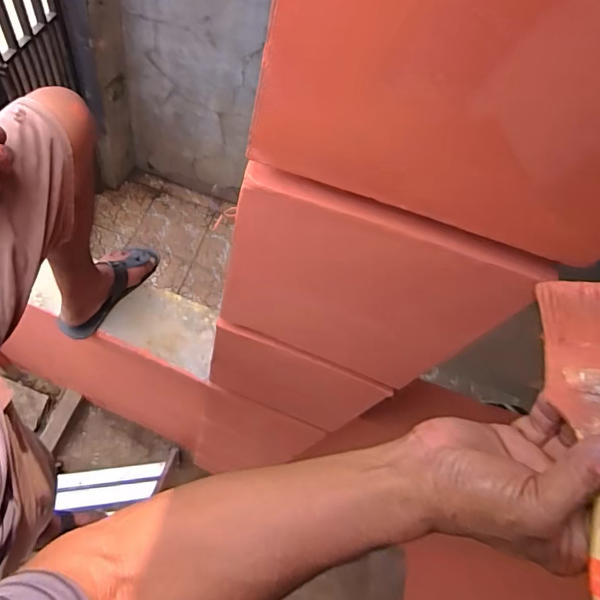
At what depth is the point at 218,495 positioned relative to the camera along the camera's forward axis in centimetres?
36.1

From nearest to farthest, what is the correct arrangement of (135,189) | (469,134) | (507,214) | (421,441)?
(469,134) → (507,214) → (421,441) → (135,189)

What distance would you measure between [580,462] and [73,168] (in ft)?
2.000

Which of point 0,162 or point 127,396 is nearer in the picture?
point 0,162

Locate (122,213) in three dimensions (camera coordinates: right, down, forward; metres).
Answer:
(-1.109, -0.538, 2.580)

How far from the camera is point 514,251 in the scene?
0.384 metres

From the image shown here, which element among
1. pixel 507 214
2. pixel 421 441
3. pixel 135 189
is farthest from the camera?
pixel 135 189

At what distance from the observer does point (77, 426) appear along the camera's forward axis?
81.93 inches

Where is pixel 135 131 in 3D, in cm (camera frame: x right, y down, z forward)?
(-103.7, -106.8, 254.4)

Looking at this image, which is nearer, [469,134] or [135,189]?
[469,134]

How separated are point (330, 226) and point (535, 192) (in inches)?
6.09

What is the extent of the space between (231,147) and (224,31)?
56.8cm

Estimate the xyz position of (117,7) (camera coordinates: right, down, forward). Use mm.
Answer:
(-819, -1325, 1705)

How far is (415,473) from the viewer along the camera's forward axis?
35.1 centimetres

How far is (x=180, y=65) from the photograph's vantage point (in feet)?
6.393

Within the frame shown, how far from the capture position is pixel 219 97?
205.8cm

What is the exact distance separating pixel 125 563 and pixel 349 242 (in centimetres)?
29.9

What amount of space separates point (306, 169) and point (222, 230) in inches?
99.65

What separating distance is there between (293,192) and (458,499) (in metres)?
0.240

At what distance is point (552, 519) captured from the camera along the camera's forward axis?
31.6 centimetres

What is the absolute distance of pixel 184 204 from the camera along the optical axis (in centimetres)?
271.0

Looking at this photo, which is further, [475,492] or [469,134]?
[475,492]

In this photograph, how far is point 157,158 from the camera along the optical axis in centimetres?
263.9
